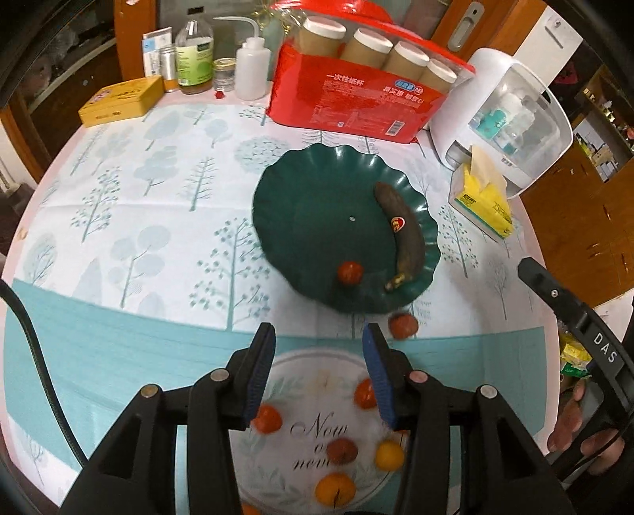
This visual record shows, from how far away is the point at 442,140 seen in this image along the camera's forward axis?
1.265 ft

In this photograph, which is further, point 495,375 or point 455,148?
point 455,148

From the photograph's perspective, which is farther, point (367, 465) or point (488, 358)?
point (488, 358)

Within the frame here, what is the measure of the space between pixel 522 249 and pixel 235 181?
0.579m

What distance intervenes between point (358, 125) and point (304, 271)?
0.280 meters

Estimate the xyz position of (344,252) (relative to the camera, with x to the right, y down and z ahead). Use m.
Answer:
(0.033, -0.018, 0.277)

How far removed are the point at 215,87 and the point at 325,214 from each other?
374 mm

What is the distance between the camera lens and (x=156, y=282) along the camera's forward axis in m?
0.219

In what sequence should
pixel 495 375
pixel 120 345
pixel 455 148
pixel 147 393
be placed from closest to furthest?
pixel 147 393 < pixel 120 345 < pixel 495 375 < pixel 455 148

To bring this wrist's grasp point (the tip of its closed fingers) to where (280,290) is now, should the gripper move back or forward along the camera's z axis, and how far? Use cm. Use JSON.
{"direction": "forward", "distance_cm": 11.8}

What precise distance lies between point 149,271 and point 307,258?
17.7cm

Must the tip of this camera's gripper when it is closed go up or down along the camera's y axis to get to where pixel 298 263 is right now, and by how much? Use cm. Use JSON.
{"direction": "up", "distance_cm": 4.0}

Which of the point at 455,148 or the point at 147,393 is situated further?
the point at 455,148

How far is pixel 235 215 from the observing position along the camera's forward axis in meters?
0.269

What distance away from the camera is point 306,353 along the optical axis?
231mm

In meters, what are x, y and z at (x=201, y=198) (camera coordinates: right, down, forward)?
(-0.139, -0.086, 0.268)

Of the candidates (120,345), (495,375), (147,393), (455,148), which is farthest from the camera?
(455,148)

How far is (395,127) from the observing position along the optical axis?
0.362m

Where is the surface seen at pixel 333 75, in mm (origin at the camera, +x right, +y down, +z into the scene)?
(24, -261, 253)

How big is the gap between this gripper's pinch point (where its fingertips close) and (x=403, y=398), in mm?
68

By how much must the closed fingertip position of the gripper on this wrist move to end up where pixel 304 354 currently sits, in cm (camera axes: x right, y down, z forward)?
(-1.1, 5.0, 9.9)

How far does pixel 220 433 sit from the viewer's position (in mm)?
51

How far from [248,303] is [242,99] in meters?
0.383

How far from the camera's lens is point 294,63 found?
232 millimetres

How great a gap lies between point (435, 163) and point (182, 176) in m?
0.449

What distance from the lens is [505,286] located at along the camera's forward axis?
338mm

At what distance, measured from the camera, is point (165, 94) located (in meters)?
0.339
